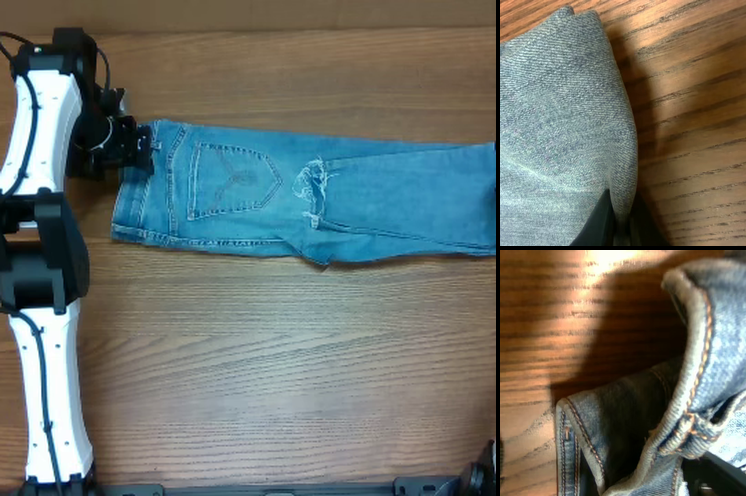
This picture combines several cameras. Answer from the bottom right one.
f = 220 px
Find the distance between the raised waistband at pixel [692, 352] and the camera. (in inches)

Maybe 2.7 inches.

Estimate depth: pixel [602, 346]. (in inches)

Approximately 3.3 inches.

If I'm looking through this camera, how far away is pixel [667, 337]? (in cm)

9.2 centimetres.

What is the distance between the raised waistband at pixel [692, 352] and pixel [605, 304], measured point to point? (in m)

The distance is about 0.034 metres.

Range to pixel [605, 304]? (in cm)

That's 7.8 centimetres.

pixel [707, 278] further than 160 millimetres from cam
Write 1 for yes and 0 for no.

0

